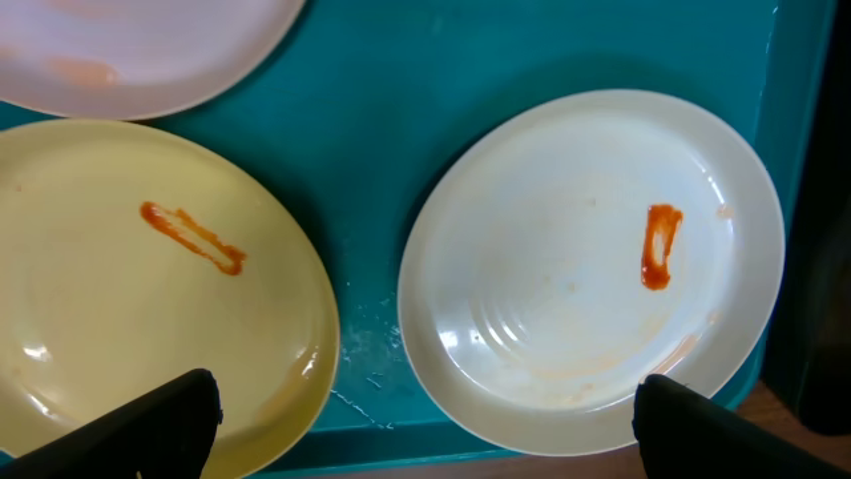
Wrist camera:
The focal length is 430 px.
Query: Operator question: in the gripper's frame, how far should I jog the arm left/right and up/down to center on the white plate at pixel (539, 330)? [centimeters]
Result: 5.9 centimeters right, then 7.0 centimeters down.
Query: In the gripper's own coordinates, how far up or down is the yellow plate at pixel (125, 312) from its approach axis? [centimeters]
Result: 5.0 centimeters down.
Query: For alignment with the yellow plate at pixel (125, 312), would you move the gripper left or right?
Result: Left.
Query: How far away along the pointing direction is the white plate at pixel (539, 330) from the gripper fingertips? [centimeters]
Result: 11.3 centimeters.
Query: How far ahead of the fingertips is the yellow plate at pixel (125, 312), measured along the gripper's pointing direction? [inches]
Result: 4.0 inches.
